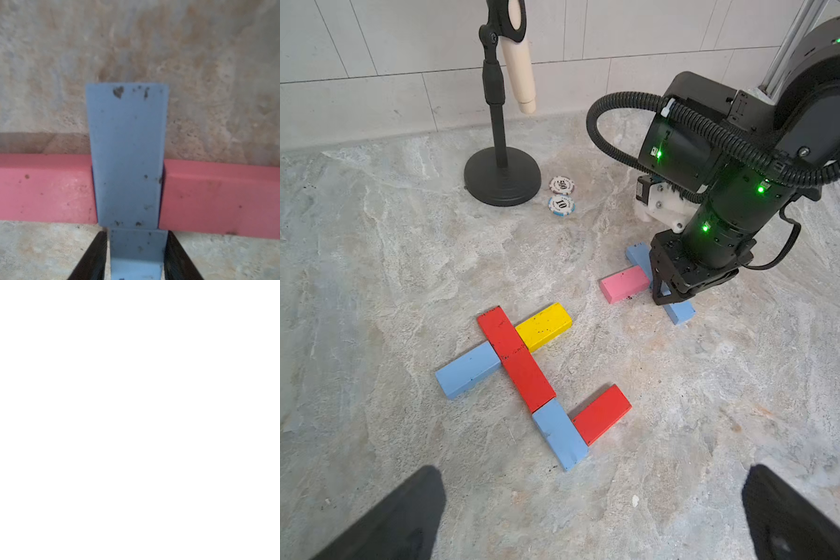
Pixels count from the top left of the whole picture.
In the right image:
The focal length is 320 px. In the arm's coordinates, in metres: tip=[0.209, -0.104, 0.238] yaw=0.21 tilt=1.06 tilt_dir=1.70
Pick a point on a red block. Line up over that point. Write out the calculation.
Red block: pixel (601, 414)
Where the gripper would land: (557, 503)
Gap right in the image ~ 0.039 m
Gap up in the image ~ 0.073 m
Image right, in the arm's axes = (cos(yaw), sin(yaw)) = (cos(0.21), sin(0.21)) = (0.978, 0.208)
Image up, in the arm's axes = (-sin(yaw), cos(yaw)) = (-0.208, 0.978)
Move = gap right * image right + gap up * image up = 0.039 * (0.978, 0.208) + 0.073 * (-0.208, 0.978) = (0.023, 0.080) m
Target = tip + move = (0.209, -0.104) + (0.023, 0.080) = (0.232, -0.024) m
Distance to move = sqrt(0.023**2 + 0.080**2) = 0.083 m
Lined up before the move (within 0.02 m)? 0.083 >= 0.02, so no
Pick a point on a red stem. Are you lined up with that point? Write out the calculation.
Red stem: pixel (514, 359)
Where the gripper would land: (557, 503)
Gap right in the image ~ -0.055 m
Gap up in the image ~ 0.123 m
Image right, in the arm's axes = (cos(yaw), sin(yaw)) = (cos(0.21), sin(0.21)) = (0.978, 0.208)
Image up, in the arm's axes = (-sin(yaw), cos(yaw)) = (-0.208, 0.978)
Move = gap right * image right + gap up * image up = -0.055 * (0.978, 0.208) + 0.123 * (-0.208, 0.978) = (-0.079, 0.109) m
Target = tip + move = (0.209, -0.104) + (-0.079, 0.109) = (0.130, 0.005) m
Distance to move = sqrt((-0.079)**2 + 0.109**2) = 0.135 m
Lined up (within 0.02 m)? 0.135 >= 0.02, so no
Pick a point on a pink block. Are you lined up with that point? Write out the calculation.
Pink block: pixel (623, 284)
Where the gripper would land: (557, 503)
Gap right in the image ~ 0.068 m
Gap up in the image ~ 0.225 m
Image right, in the arm's axes = (cos(yaw), sin(yaw)) = (cos(0.21), sin(0.21)) = (0.978, 0.208)
Image up, in the arm's axes = (-sin(yaw), cos(yaw)) = (-0.208, 0.978)
Move = gap right * image right + gap up * image up = 0.068 * (0.978, 0.208) + 0.225 * (-0.208, 0.978) = (0.020, 0.234) m
Target = tip + move = (0.209, -0.104) + (0.020, 0.234) = (0.229, 0.130) m
Distance to move = sqrt(0.020**2 + 0.234**2) = 0.235 m
Lined up (within 0.02 m)? 0.235 >= 0.02, so no
